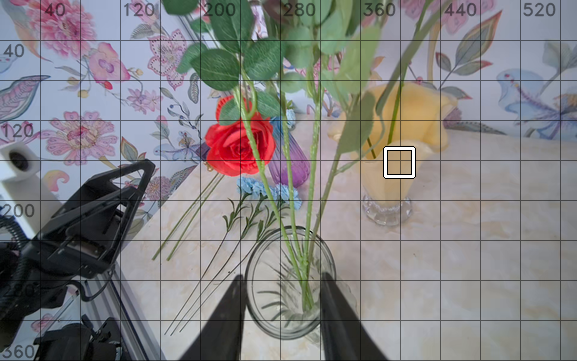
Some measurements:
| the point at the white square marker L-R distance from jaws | right by 146 millimeters |
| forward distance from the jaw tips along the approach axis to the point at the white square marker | 170 millimeters |
